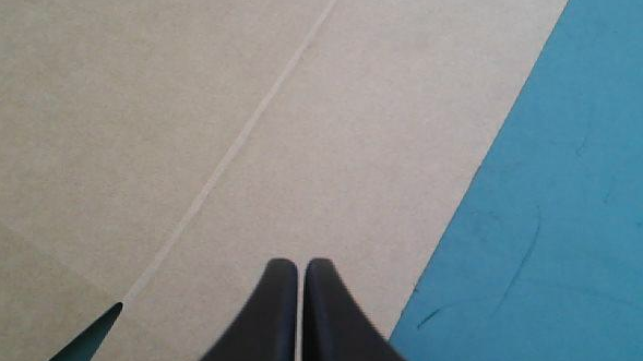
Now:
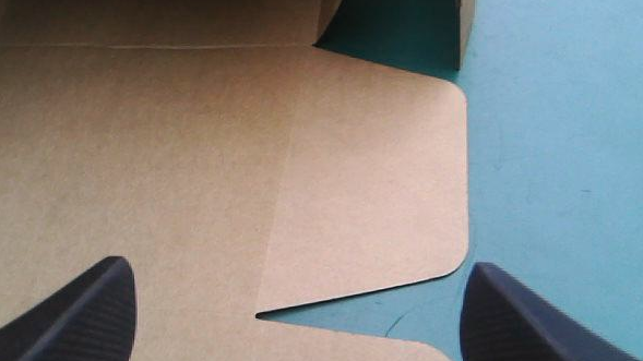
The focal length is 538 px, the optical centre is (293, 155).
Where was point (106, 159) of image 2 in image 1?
[110, 54]
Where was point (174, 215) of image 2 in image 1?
[188, 144]
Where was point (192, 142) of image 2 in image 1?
[217, 51]
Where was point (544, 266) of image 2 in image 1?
[607, 284]
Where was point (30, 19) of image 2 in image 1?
out of view
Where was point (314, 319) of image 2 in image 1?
hidden
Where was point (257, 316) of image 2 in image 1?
hidden
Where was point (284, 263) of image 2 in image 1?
[312, 227]
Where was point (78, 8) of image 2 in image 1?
out of view
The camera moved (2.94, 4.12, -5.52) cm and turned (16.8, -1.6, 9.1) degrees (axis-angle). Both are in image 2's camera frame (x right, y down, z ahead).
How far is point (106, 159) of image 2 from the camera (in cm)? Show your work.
Same point in image 1: (110, 54)
Lens distortion: small
Corrected for the turn = (110, 54) rotated by (-16.8, 1.6, -9.1) degrees = (126, 241)
Disparity in y = 241 - 159 = 82 px
Pixels from centre = 241 - 155 = 86 px
Depth = (focal length * move down - pixels from centre * move ahead) / disparity = (538 * 4.12 - 86 * (-5.52)) / 82 = (2216.56 - (-474.72)) / 82 = 2691.28 / 82 = 32.8 cm
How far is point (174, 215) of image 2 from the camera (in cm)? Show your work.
Same point in image 1: (188, 144)
Lens distortion: small
Corrected for the turn = (188, 144) rotated by (-16.8, 1.6, -9.1) degrees = (212, 321)
Disparity in y = 321 - 215 = 106 px
Pixels from centre = 321 - 155 = 166 px
Depth = (focal length * move down - pixels from centre * move ahead) / disparity = (538 * 4.12 - 166 * (-5.52)) / 106 = (2216.56 - (-916.32)) / 106 = 3132.88 / 106 = 29.6 cm
